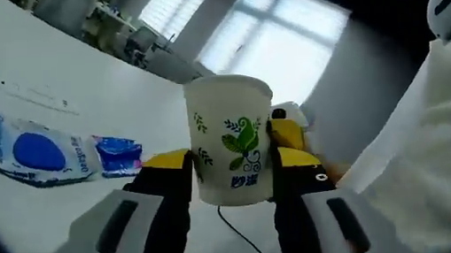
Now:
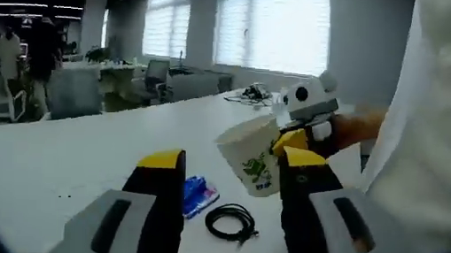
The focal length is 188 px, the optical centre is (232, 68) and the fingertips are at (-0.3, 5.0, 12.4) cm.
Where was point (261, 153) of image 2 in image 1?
[257, 119]
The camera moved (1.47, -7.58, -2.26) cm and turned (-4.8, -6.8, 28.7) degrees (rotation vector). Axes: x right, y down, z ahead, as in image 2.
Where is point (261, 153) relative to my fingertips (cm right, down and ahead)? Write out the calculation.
Same point in image 1: (257, 119)
Lens distortion: too large to triangulate
Depth by eye ≈ 17.4 cm
Right of the camera ≈ 2.9 cm
Down from the camera ≈ 8.6 cm
Offset = (right, down, depth) - fingertips = (2.9, 8.6, 17.4) - (-0.3, 5.0, 12.4) = (3.2, 3.6, 5.0) cm
Between the fingers? no
